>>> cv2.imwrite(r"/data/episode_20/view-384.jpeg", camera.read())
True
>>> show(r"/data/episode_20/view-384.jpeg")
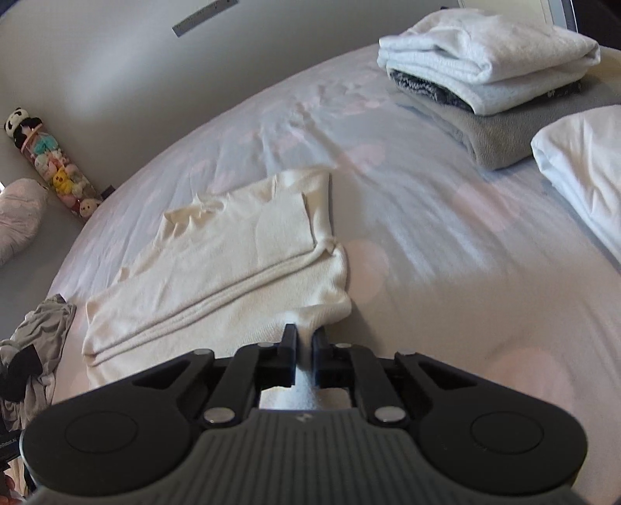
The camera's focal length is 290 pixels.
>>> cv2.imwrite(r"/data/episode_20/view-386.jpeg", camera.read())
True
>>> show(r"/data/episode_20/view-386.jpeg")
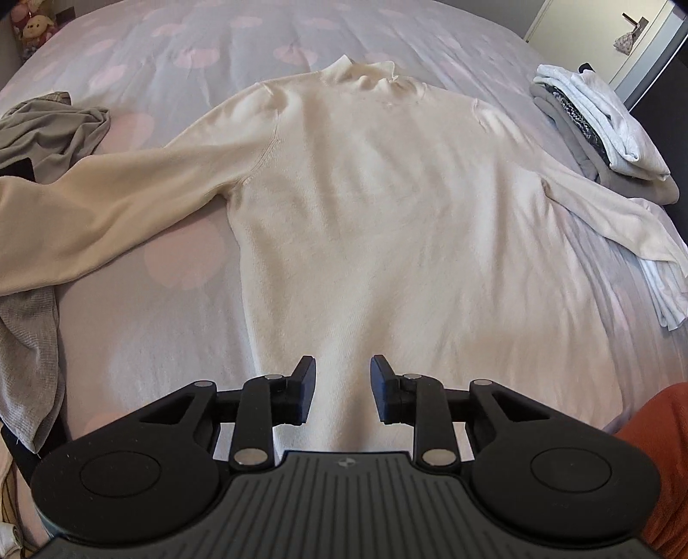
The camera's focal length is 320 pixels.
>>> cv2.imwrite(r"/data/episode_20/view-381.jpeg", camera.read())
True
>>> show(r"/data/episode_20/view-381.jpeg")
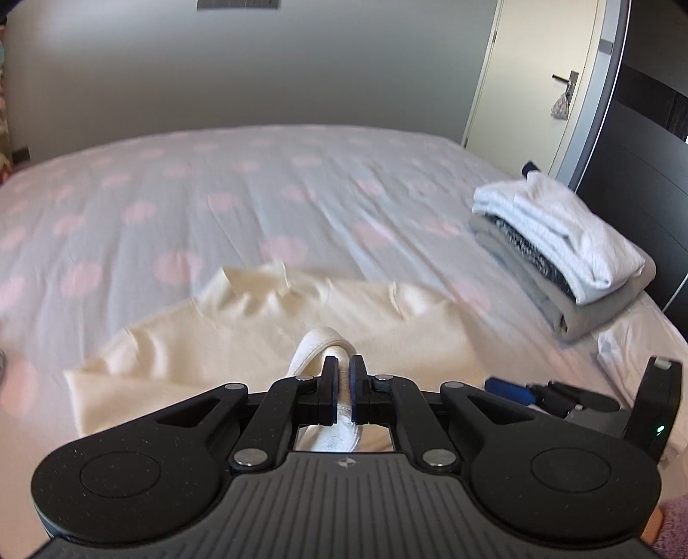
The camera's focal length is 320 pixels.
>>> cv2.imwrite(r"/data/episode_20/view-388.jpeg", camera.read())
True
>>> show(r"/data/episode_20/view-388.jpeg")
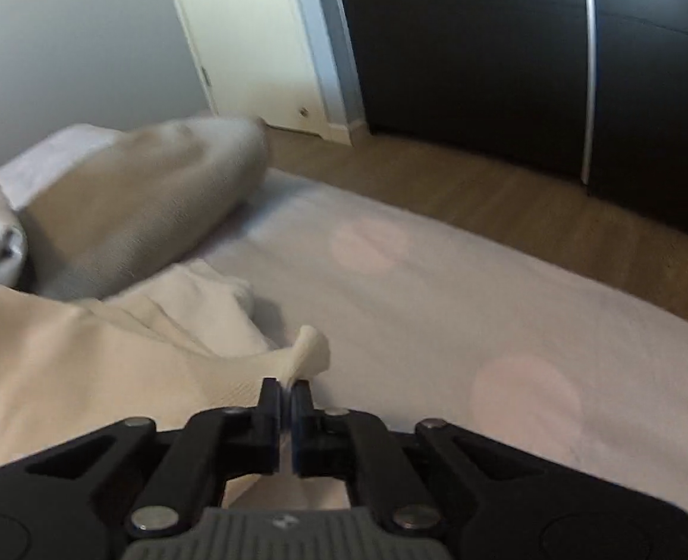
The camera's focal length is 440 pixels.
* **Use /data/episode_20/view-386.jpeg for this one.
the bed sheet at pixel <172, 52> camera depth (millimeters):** 352
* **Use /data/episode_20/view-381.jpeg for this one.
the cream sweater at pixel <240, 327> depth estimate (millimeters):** 335
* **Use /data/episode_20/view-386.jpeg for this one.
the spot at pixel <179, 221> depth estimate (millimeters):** 249
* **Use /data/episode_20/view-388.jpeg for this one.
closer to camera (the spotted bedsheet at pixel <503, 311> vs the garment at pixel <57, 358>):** garment
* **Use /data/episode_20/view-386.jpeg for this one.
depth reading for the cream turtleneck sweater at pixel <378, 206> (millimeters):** 292
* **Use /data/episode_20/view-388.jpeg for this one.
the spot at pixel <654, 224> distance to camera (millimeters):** 1006
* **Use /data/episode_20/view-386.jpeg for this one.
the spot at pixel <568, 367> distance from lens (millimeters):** 268
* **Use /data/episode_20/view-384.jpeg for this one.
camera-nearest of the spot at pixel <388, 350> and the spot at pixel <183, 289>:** spot at pixel <388, 350>
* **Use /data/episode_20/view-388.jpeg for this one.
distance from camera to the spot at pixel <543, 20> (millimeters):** 917
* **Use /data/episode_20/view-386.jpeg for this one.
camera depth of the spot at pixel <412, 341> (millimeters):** 245
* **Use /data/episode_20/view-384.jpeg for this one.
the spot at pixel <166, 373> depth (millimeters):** 75
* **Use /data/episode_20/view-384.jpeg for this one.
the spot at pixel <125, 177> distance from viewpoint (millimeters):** 1872
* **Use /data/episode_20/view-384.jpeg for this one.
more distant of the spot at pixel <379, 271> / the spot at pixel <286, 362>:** spot at pixel <379, 271>
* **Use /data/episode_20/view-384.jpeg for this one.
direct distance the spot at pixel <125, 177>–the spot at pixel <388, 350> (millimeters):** 2329
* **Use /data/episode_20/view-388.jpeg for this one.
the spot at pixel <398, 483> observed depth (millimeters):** 67
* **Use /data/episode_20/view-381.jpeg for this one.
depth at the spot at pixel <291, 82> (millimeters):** 1509
